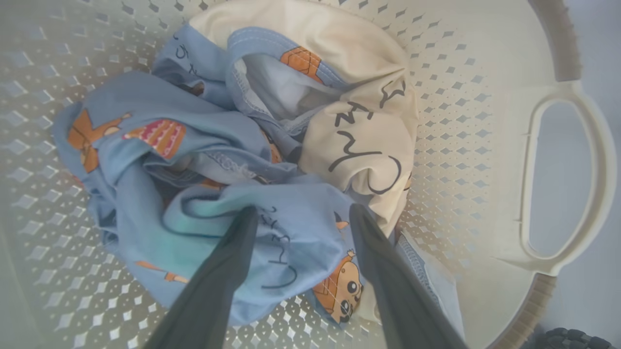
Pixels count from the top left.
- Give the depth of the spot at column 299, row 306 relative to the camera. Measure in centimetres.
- about 20.2 cm
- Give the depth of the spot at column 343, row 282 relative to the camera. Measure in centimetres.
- about 20.5 cm
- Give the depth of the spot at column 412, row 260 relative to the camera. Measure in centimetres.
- about 20.0 cm
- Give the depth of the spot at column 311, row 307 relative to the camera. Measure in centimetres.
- about 20.3 cm
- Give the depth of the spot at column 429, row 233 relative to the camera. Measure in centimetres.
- about 23.0 cm
